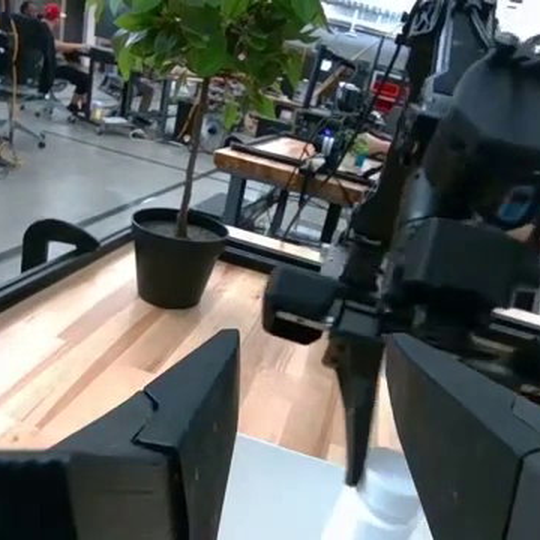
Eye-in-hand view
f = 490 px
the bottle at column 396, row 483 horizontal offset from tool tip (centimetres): right: 5.1
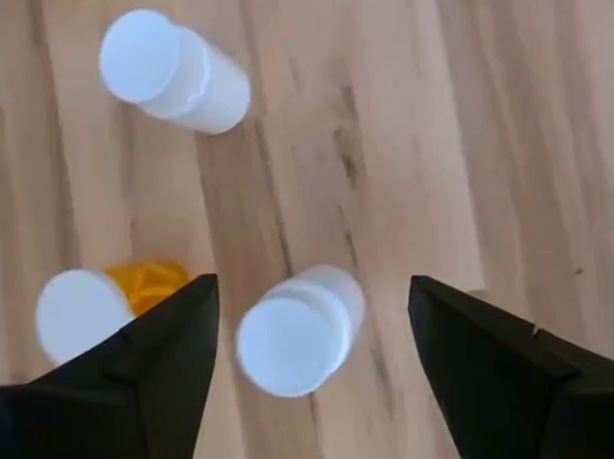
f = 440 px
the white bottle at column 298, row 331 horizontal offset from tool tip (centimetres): left: 0.3
